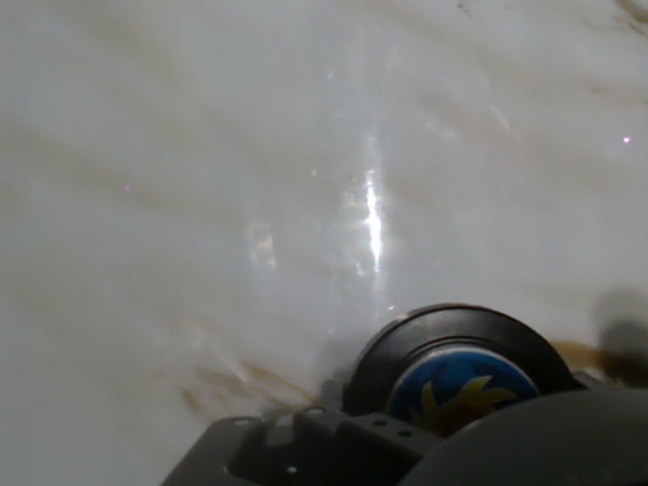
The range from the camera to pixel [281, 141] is 26.4 centimeters.
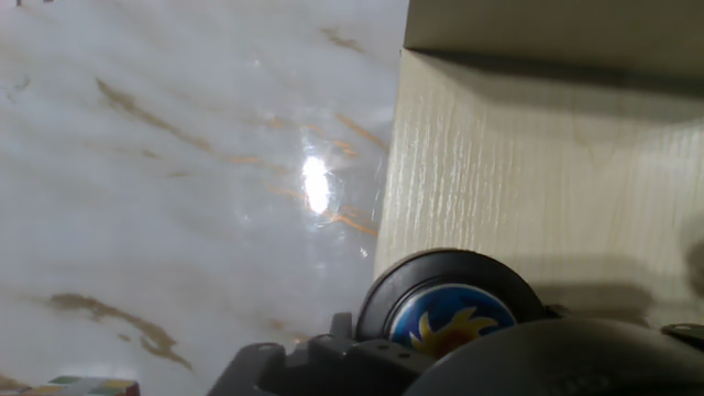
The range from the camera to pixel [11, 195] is 35.3 centimeters.
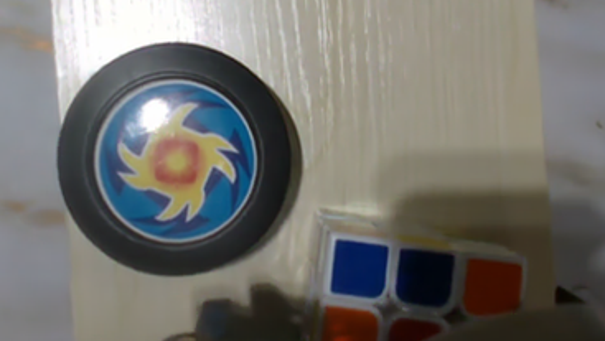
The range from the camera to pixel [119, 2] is 25.2 centimeters.
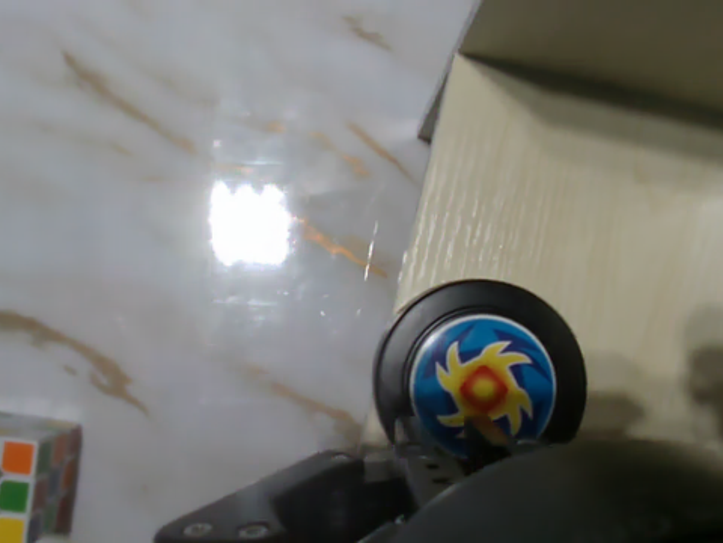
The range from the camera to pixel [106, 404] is 38.7 centimeters.
